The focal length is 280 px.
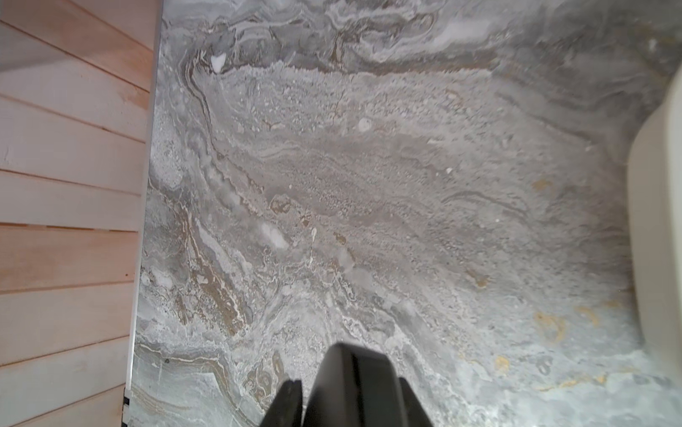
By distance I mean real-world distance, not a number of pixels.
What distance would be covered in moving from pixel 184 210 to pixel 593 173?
326 mm

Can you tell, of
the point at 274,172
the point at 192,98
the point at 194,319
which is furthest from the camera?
the point at 192,98

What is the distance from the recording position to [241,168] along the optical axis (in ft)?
0.86

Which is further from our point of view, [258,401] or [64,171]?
[64,171]

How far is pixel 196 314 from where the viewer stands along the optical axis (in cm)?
27.1

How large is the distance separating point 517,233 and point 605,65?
0.307 feet

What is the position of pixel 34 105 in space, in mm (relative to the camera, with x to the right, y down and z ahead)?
(-323, -106, 308)

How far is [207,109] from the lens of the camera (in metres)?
0.29

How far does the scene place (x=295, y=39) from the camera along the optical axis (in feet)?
0.81

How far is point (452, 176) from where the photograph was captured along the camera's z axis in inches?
7.16

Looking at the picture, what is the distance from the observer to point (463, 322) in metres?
0.17

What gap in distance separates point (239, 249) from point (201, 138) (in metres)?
0.12

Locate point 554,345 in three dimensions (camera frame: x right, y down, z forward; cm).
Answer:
(11.7, 6.8, 15.1)

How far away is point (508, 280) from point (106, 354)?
47.4 centimetres

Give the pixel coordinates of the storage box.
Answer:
(665, 232)

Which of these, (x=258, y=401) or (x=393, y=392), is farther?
(x=258, y=401)

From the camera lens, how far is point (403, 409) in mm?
68

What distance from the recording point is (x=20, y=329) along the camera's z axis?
0.30m
